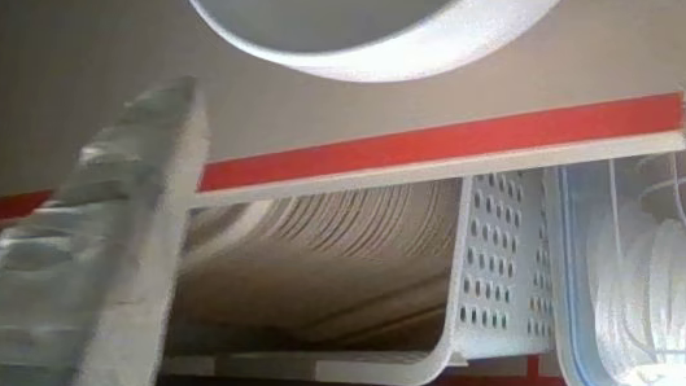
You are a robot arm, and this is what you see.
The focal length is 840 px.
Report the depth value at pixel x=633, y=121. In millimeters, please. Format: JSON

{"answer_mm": 200}

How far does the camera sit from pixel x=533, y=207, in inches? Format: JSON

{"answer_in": 22}

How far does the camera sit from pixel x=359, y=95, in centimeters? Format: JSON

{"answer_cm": 25}

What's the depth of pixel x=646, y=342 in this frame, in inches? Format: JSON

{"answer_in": 15}

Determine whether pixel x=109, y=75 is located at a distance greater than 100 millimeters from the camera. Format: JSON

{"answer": true}

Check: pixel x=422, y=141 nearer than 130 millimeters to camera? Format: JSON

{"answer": false}

